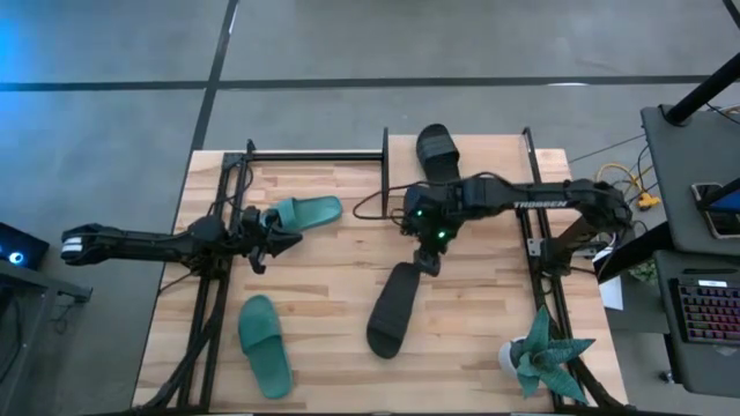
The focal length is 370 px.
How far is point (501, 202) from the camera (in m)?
0.659
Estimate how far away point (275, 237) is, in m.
0.846
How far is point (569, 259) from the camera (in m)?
0.878
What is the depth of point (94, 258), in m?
0.794
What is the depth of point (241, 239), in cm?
83.8
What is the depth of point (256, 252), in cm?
78.3
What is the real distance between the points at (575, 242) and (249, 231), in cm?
71.8
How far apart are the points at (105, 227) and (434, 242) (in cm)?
70.3
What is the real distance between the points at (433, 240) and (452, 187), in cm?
12.7
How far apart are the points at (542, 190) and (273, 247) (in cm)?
57.8
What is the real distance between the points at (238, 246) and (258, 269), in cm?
9.0
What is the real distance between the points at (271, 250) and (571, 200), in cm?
61.9
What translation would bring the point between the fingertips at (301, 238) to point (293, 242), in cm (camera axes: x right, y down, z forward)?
-1.8, 0.8, -0.6
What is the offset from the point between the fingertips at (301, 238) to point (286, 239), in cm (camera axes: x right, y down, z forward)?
-3.2, 0.1, -1.4
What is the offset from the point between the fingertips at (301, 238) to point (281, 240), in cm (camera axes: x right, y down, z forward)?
-4.2, 0.4, -1.7
